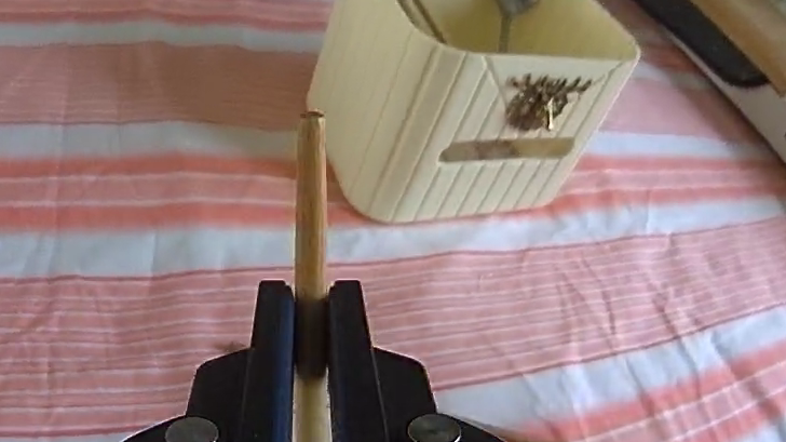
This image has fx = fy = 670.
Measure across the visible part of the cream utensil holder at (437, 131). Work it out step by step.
Actual size ≈ 17.9 cm
Opposite edges: (322, 50), (597, 128)
Size in the image = √((597 - 322)² + (128 - 50)²) = 286 px
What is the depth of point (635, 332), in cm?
37.1
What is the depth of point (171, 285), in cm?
32.5
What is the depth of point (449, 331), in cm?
34.0
